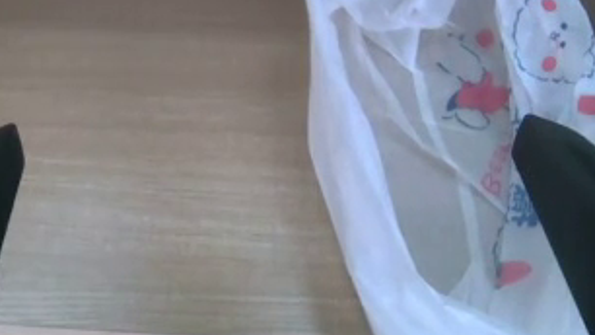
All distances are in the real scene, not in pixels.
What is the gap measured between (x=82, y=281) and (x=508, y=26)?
346 mm

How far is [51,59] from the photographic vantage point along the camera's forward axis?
49.6cm

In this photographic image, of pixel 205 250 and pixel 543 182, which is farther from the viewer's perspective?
pixel 205 250

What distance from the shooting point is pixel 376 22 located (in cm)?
53.3

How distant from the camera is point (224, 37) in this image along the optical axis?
0.531 metres

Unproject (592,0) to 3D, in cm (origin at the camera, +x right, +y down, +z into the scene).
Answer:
(25.7, -14.7, 61.3)

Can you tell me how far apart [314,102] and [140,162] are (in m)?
0.131

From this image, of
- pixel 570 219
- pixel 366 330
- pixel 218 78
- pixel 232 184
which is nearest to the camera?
pixel 570 219

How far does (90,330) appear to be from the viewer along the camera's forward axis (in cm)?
38.5

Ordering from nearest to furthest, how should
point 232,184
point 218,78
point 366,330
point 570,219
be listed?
point 570,219, point 366,330, point 232,184, point 218,78

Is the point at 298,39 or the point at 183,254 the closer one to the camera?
the point at 183,254

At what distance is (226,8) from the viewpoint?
55.0 centimetres

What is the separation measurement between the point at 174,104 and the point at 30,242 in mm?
151

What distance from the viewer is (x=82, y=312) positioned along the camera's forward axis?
0.390 metres

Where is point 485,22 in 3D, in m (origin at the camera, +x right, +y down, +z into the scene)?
(0.147, -0.116, 0.544)

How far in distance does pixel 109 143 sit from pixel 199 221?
9.3 centimetres

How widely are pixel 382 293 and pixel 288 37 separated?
0.850 ft

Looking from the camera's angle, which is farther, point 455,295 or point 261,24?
point 261,24

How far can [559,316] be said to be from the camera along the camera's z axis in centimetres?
38.0

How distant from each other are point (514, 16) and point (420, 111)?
92 mm

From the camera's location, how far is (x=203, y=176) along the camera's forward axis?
0.456 metres

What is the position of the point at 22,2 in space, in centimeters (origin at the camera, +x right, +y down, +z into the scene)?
(-23.8, -14.2, 52.5)

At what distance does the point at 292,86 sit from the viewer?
0.513 meters
